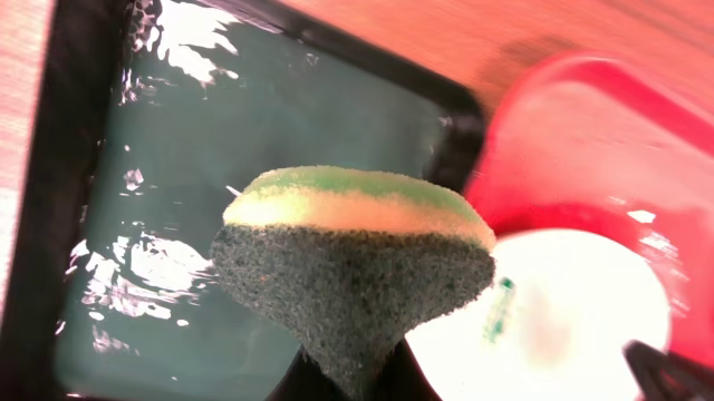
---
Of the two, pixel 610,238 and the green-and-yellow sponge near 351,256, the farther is pixel 610,238.
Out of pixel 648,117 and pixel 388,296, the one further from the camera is pixel 648,117.
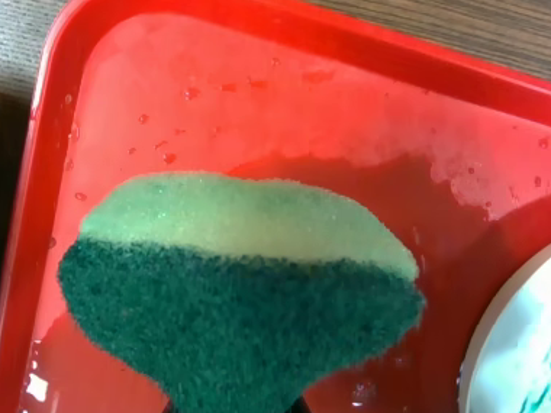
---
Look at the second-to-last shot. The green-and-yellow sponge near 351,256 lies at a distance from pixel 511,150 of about 18 centimeters.
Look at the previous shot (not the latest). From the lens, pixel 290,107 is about 19 centimeters away.
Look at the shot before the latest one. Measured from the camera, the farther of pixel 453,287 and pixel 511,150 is pixel 511,150.
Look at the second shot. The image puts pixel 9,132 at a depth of 19 centimeters.
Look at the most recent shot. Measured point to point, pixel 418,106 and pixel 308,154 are 5 centimeters apart.
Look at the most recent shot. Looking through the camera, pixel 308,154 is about 21 centimeters away.
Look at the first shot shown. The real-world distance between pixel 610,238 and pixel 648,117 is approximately 8 centimeters.
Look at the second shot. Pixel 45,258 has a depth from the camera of 20 centimeters.
